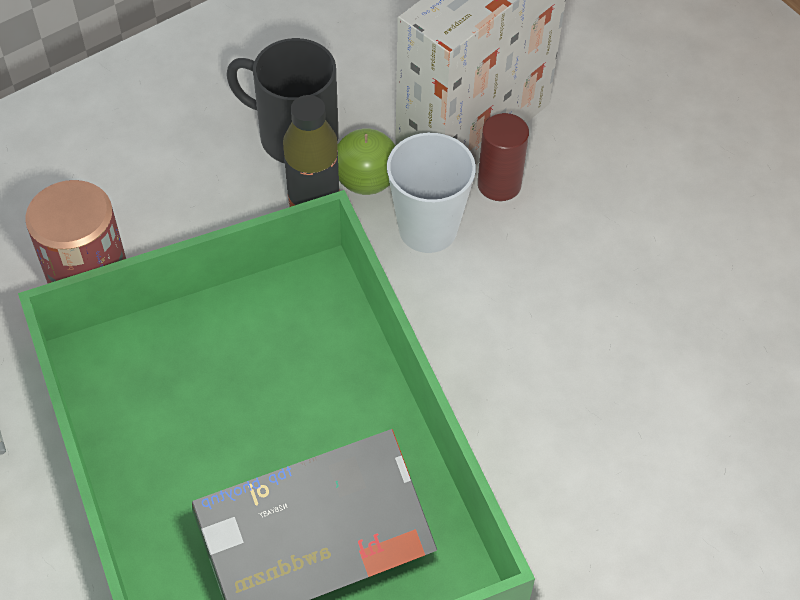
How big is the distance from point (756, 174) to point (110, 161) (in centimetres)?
63.8

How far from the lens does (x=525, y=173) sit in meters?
1.33

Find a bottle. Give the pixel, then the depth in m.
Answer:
[310, 152], 1.197 m

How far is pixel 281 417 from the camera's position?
117.6cm

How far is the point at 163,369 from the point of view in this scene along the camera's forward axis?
1.20 m

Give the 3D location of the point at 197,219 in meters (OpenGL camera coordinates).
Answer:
(-0.194, 0.077, -1.295)

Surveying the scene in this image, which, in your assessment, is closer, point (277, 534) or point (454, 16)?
point (277, 534)

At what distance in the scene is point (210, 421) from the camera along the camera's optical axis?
1173mm

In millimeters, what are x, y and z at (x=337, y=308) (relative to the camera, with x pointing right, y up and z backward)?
(-57, -8, -1238)

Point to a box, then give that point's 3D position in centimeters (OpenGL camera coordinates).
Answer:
(315, 524), at (-6.5, -17.3, -103.7)

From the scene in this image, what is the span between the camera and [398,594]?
108.9 cm

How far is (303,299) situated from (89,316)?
193 mm

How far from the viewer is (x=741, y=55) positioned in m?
1.42

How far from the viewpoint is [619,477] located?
3.780 ft

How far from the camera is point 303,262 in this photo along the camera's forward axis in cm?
126.6

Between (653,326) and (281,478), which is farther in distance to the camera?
(653,326)

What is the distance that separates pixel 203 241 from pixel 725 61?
0.60 metres

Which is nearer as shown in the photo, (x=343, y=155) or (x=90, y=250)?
(x=90, y=250)
